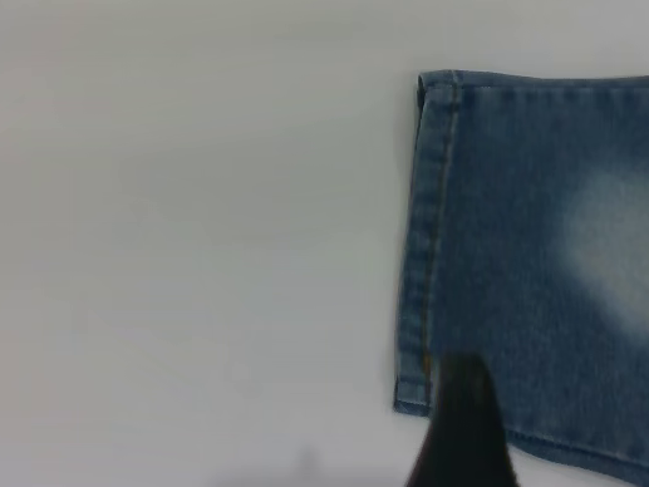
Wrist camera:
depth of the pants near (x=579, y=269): 39.6 centimeters
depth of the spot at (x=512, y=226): 40.5 centimeters
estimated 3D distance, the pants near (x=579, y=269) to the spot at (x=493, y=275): 4.5 centimeters
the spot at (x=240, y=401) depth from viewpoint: 38.2 centimeters
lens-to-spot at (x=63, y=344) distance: 39.2 centimeters
